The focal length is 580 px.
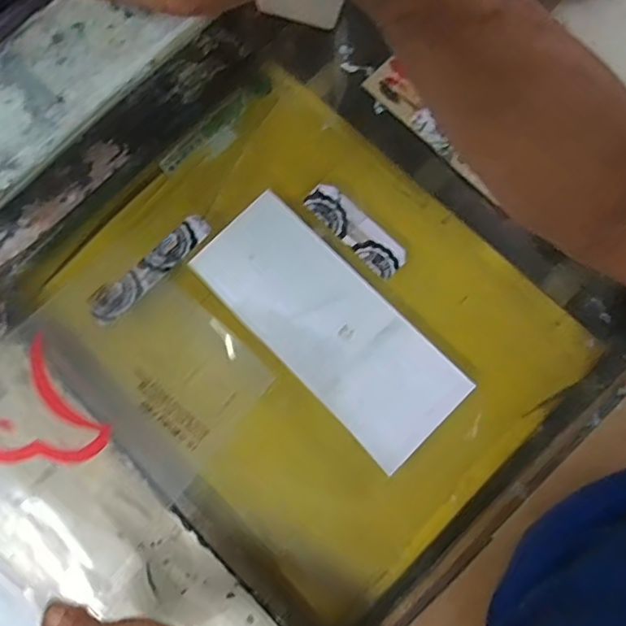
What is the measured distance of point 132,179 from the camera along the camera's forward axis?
63.4cm

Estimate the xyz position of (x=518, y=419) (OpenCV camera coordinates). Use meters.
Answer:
(0.210, 0.109, 0.595)

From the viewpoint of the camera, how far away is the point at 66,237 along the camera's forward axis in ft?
2.05

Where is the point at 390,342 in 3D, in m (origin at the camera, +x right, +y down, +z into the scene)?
(0.078, 0.030, 0.584)

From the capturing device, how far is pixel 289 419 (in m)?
0.61

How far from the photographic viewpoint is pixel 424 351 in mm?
576

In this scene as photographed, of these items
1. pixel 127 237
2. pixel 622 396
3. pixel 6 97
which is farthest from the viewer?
pixel 127 237

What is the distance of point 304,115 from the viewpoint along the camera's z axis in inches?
26.47

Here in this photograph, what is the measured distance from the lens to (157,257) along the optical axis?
1.995ft

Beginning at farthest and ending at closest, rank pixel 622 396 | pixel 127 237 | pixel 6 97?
1. pixel 127 237
2. pixel 622 396
3. pixel 6 97

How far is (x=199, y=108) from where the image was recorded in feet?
2.19

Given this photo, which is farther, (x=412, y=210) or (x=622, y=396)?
(x=412, y=210)

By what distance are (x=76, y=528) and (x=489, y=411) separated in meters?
0.43

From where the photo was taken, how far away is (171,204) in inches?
25.12

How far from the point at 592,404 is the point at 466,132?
1.277 ft

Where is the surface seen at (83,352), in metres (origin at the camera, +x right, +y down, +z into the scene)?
(-0.233, 0.040, 0.590)

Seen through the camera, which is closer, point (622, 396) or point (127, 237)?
point (622, 396)

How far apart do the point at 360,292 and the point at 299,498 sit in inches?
8.77

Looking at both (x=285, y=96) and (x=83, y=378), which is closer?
(x=83, y=378)

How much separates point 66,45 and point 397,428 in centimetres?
44.8

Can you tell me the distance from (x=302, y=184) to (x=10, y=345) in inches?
14.02

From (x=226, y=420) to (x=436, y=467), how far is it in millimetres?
225

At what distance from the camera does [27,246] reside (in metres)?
0.62
